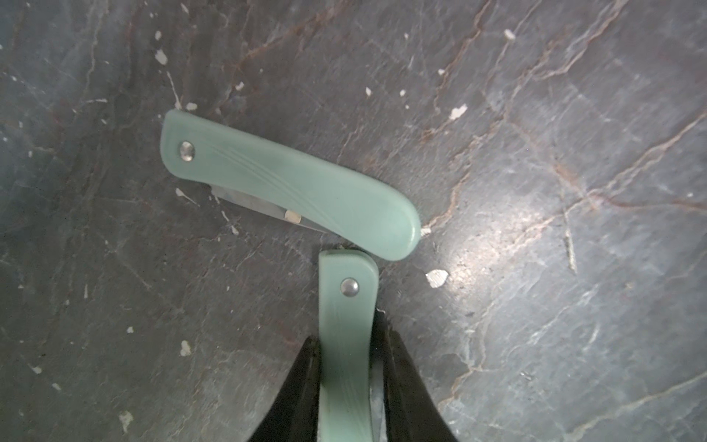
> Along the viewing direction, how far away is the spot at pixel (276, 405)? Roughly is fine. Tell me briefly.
That's 6 cm.
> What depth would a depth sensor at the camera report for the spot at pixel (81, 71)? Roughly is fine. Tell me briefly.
The depth is 10 cm.
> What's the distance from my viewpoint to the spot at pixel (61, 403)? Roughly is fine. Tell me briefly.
12 cm or so.
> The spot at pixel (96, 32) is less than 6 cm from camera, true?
no
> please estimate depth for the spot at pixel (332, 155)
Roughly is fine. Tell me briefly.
Maybe 9 cm.
